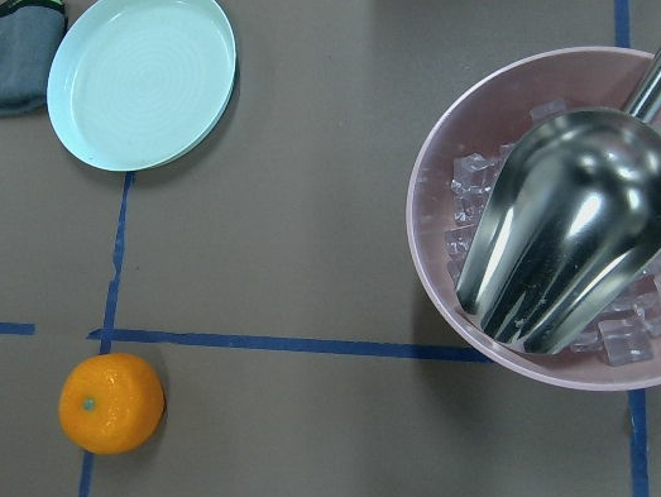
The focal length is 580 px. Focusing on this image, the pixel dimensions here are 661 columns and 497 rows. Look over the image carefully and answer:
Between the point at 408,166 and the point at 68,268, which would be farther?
the point at 68,268

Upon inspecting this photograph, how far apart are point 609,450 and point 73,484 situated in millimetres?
402

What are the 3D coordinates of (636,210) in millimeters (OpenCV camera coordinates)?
(171, -21, 332)

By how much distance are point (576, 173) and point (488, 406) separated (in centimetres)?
17.1

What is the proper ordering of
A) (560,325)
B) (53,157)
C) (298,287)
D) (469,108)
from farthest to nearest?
(53,157) → (298,287) → (469,108) → (560,325)

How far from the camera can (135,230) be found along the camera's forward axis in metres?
0.50

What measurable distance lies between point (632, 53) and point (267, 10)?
307 mm

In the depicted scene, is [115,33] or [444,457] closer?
[444,457]

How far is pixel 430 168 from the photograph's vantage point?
381mm

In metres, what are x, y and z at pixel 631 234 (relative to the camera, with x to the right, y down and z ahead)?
(0.169, -0.008, 0.334)

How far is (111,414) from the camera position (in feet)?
1.37

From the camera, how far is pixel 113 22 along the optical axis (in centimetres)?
55.3

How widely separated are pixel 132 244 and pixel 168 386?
12.7cm

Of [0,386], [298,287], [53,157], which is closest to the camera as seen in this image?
[298,287]

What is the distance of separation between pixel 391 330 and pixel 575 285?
14.0 cm

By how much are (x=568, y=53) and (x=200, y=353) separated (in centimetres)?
33.8

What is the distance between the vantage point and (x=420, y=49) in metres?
0.48

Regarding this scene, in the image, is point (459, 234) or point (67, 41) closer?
point (459, 234)

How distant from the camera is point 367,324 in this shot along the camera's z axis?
1.453 feet

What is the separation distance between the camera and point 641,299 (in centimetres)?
36.1

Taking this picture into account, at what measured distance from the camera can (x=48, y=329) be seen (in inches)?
19.73

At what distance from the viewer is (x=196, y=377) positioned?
46.3 cm

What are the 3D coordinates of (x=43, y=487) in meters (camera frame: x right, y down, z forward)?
(-0.235, 0.196, 0.470)
